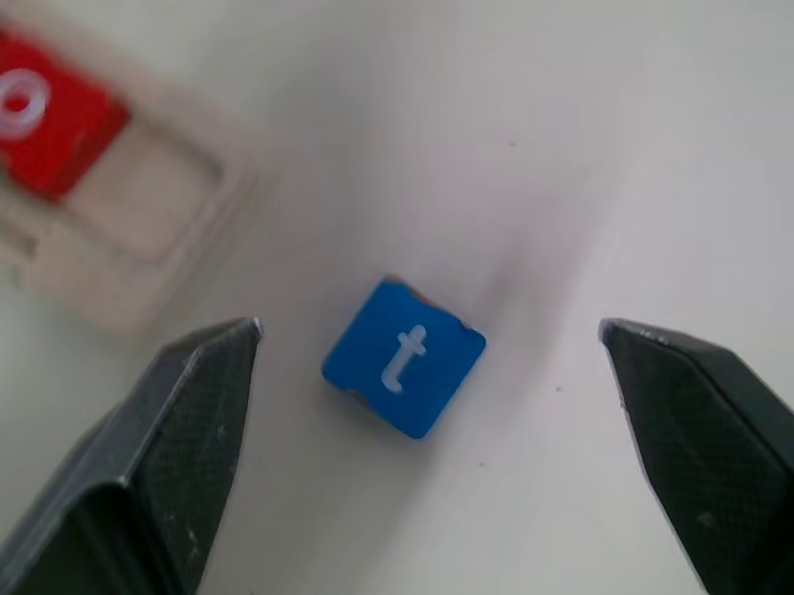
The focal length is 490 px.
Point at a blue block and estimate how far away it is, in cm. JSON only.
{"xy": [406, 353], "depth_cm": 12.1}
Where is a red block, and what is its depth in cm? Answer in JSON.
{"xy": [62, 120], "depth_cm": 12.2}
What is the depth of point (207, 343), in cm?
7.8
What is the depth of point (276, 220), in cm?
13.2
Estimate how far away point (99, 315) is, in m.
0.126
